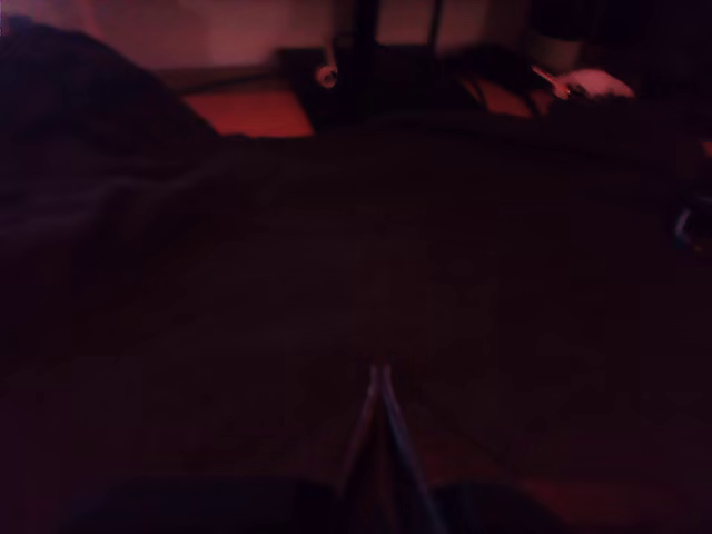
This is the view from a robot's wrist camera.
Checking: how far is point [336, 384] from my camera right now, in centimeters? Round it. approximately 27cm
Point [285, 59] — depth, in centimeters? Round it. approximately 54cm
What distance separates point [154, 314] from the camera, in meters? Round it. approximately 0.28m
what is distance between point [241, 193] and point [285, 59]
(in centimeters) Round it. approximately 26cm
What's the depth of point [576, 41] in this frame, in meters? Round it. approximately 0.58m
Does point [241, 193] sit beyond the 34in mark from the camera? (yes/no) no
